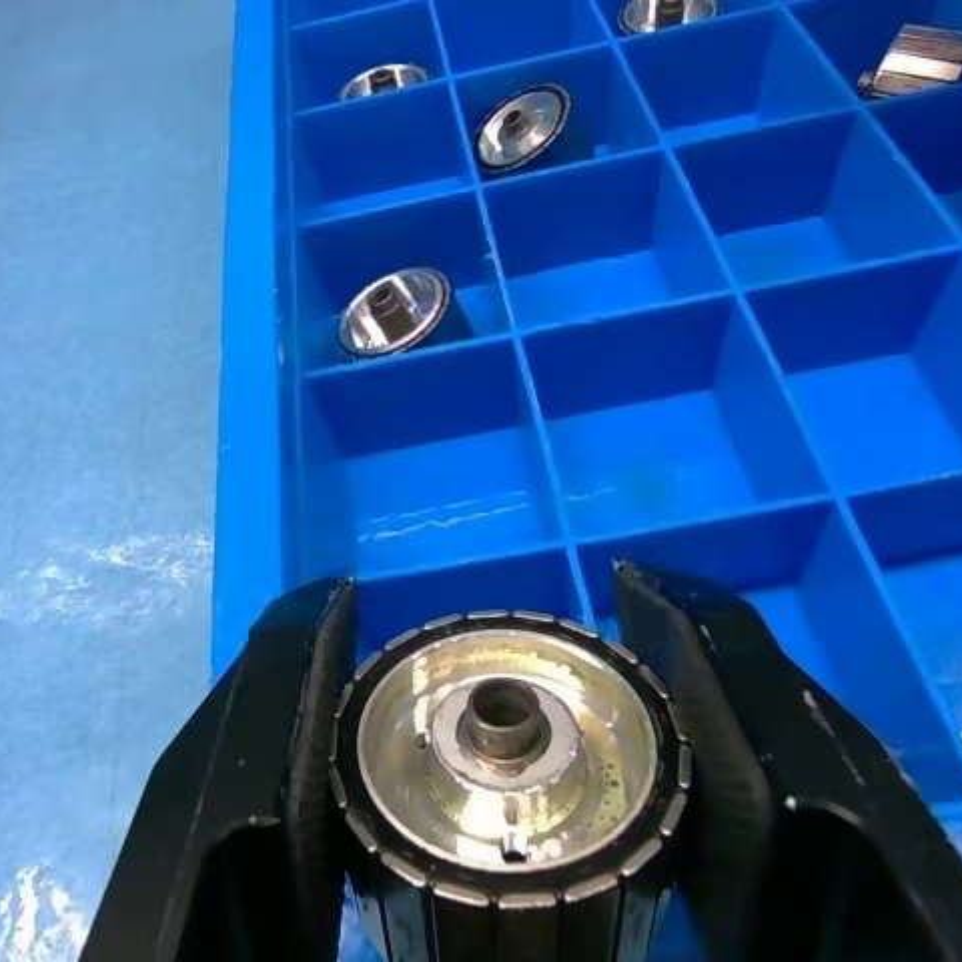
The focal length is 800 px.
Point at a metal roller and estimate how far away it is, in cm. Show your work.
Location: (510, 776)
Edges: (333, 786), (688, 786)
Span in the image = 688 - 333 = 355 px
Real span ~ 3.3 cm
Depth = focal length * real span / span in the image = 800 * 3.3 / 355 = 7.4 cm
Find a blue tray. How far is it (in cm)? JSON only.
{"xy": [750, 361], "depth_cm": 18.1}
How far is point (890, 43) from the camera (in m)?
0.244
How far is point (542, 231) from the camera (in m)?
0.230
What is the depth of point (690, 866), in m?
0.076
